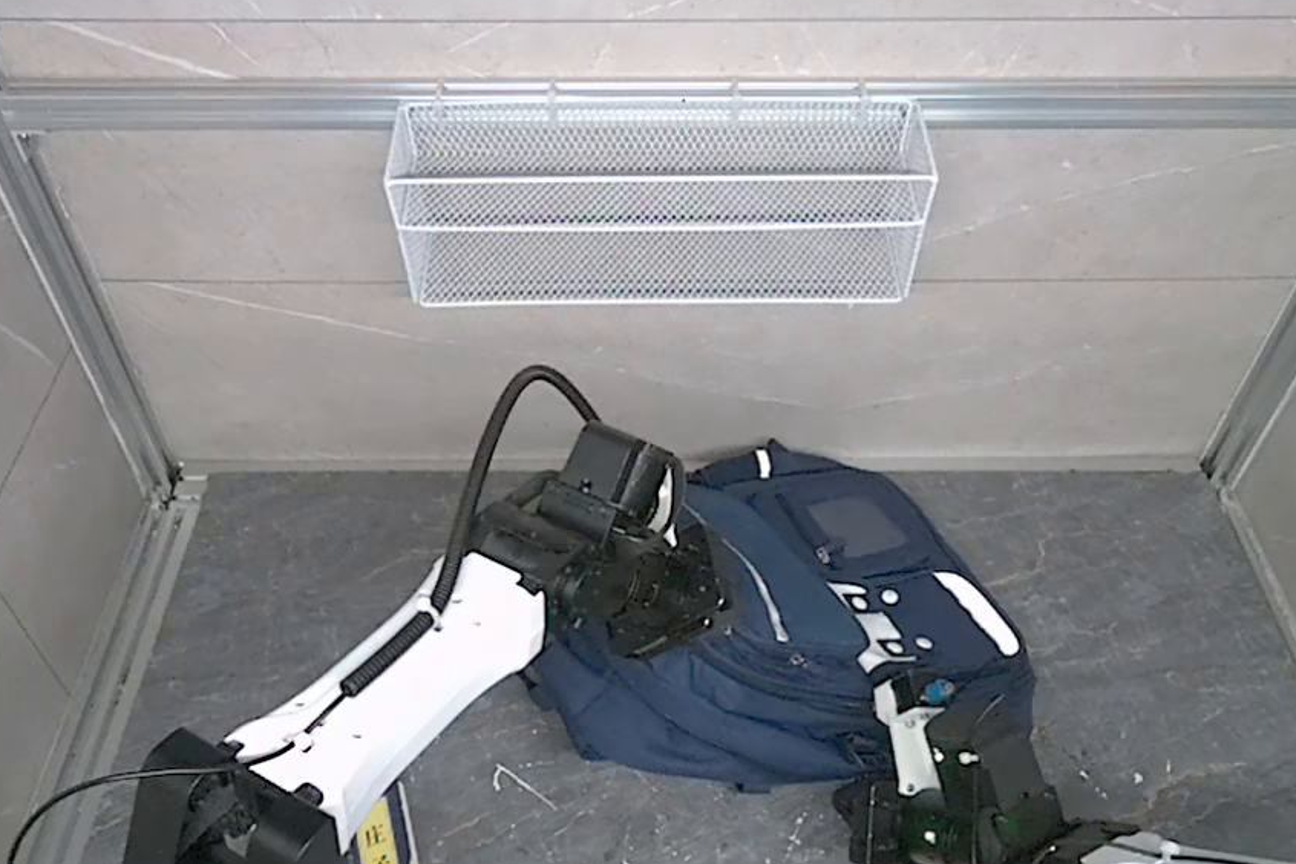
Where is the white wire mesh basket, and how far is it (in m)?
(553, 178), 0.938 m
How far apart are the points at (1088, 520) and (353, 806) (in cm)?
92.2
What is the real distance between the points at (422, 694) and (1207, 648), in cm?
85.2
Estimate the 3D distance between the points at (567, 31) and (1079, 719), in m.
0.75
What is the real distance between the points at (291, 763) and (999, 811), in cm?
45.3
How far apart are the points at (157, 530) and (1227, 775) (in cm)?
110.6
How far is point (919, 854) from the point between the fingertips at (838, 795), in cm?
12.7
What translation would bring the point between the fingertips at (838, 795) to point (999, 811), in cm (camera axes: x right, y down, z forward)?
6.7, -3.4, -21.2
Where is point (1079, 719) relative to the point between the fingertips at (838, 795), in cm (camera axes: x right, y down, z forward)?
23.9, -5.1, 9.8
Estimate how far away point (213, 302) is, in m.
1.10
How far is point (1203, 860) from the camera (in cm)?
59.4
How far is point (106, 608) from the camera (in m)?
1.18
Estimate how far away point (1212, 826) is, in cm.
96.4
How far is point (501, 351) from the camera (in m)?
1.16
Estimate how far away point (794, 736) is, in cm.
88.7
